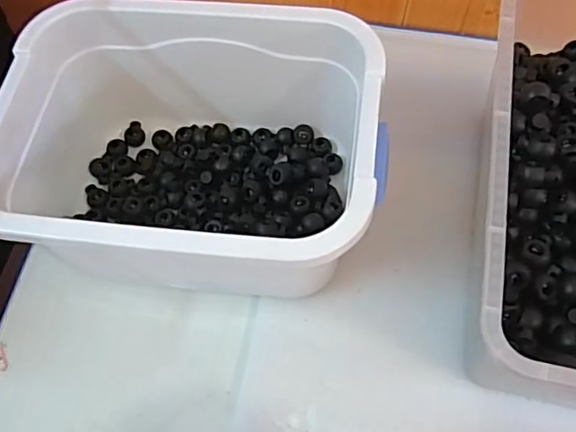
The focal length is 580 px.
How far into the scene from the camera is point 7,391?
1.345 ft

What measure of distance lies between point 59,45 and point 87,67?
25 millimetres

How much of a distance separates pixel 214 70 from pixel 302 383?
24.9 cm

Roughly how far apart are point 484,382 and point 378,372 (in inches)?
2.87

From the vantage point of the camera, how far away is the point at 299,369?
40.9cm

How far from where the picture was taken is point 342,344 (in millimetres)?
414

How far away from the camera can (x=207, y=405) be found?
1.319 ft

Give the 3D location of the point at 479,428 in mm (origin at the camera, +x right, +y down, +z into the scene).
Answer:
(130, 144, 387)

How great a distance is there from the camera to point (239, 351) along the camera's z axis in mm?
419

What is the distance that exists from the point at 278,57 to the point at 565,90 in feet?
0.65

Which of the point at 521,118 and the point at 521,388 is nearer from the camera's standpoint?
the point at 521,118

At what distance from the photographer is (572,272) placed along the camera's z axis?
32.8 cm

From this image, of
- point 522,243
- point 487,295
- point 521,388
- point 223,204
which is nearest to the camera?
point 487,295

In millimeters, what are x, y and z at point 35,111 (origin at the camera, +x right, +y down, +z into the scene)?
(-177, -73, 409)

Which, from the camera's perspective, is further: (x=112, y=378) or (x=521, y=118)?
(x=112, y=378)

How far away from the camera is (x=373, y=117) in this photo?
357mm

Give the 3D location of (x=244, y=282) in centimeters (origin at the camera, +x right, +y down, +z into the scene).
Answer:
(-3.3, 5.0, 43.0)

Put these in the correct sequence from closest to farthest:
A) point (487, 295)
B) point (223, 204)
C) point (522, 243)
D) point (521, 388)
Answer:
1. point (487, 295)
2. point (522, 243)
3. point (521, 388)
4. point (223, 204)

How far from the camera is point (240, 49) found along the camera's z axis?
43.6 cm

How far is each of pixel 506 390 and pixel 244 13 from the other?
1.053 ft

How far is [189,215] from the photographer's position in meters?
0.45

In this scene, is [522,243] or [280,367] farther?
[280,367]

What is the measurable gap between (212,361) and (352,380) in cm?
10.1
